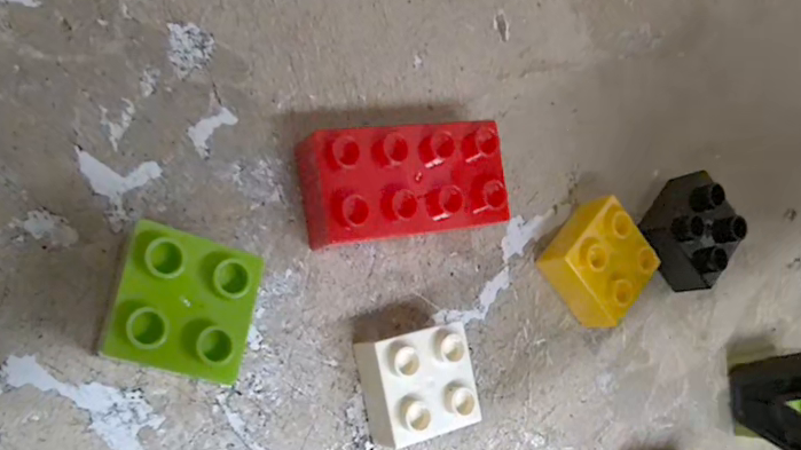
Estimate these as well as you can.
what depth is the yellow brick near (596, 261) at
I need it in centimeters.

27.3

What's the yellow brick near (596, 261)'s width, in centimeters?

3.7

